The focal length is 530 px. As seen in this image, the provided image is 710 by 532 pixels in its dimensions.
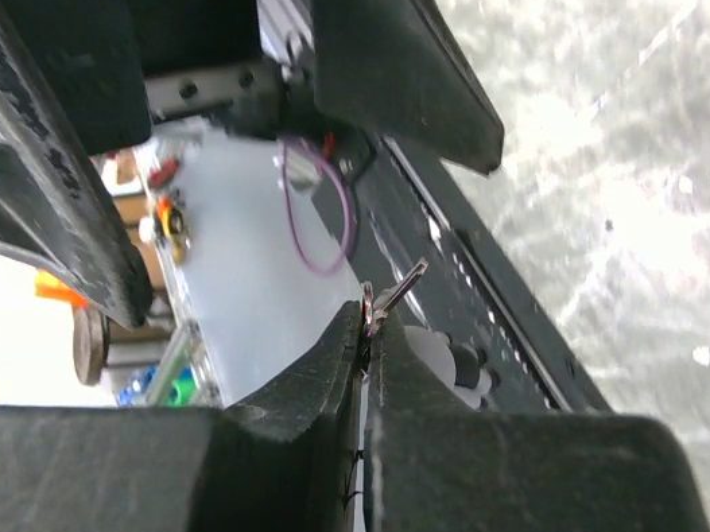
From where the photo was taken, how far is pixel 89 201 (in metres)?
0.09

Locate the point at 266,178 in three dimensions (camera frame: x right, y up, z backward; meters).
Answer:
(-0.119, 0.119, -0.722)

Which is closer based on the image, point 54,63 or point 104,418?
point 104,418

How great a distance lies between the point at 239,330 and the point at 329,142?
13.22 inches

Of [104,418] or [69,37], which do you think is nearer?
[104,418]

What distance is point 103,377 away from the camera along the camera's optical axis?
2183 mm

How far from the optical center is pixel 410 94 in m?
0.14

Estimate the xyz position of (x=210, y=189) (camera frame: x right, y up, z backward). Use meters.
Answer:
(-0.231, 0.124, -0.863)

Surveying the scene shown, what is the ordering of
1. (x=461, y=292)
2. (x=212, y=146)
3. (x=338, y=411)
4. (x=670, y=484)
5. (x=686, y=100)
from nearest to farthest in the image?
1. (x=670, y=484)
2. (x=338, y=411)
3. (x=686, y=100)
4. (x=461, y=292)
5. (x=212, y=146)

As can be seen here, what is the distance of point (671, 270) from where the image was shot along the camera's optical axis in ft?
1.07

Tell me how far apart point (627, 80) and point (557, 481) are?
0.39m

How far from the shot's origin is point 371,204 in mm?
553

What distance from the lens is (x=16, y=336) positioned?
90.52 inches

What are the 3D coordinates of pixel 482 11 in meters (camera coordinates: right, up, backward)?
(0.110, 0.218, -0.439)

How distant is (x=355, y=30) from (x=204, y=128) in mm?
789

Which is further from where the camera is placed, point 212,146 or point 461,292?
point 212,146

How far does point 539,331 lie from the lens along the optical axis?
405 millimetres

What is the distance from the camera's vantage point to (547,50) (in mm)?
392

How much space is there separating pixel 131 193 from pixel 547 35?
2090 mm

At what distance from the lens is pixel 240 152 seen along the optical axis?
2.558ft

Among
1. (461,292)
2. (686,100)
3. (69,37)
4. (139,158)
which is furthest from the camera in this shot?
(139,158)

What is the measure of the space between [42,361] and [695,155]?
2.51 meters

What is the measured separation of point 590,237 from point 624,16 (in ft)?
0.51
